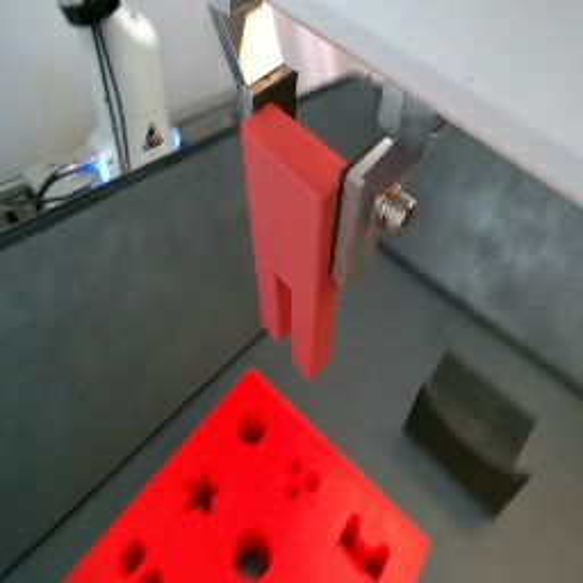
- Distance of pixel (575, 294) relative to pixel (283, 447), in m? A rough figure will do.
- 0.47 m
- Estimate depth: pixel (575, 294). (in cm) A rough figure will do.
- 52 cm
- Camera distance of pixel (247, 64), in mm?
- 124 mm
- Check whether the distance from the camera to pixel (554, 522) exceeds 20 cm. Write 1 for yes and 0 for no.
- 1
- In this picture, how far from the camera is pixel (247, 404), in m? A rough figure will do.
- 0.40 m
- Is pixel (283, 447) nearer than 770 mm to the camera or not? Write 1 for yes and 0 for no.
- 1
